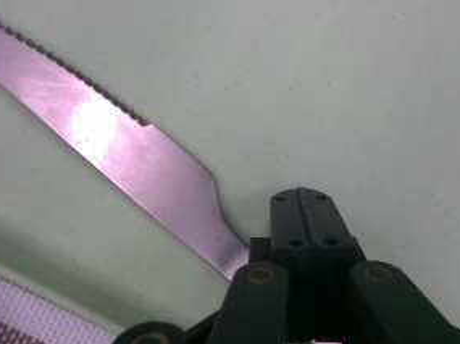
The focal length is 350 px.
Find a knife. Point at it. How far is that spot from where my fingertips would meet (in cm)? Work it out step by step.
Where the fingertips would meet: pixel (301, 214), depth ≈ 11.2 cm
Knife: pixel (133, 152), depth ≈ 11.0 cm
Ahead = object depth − fingertip depth = 11.0 − 11.2 = -0.2 cm
Right of the fingertips ≈ -5.3 cm
Down from the fingertips ≈ -1.9 cm
Total distance = √(ahead² + right² + down²) = √((-0.2)² + (-5.3)² + (-1.9)²) = 5.6 cm
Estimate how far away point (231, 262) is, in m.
0.094
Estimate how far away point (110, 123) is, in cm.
10.9
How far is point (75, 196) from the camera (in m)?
0.107
